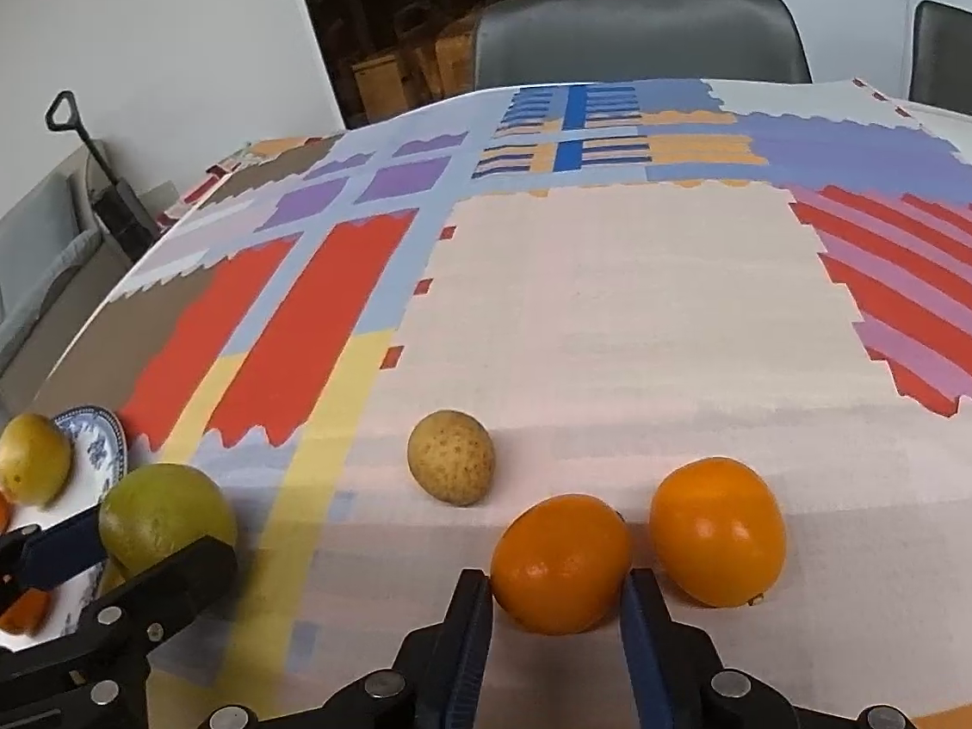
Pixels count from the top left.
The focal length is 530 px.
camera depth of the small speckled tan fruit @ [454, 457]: 14.4 cm
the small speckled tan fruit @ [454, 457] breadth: 2.6 cm
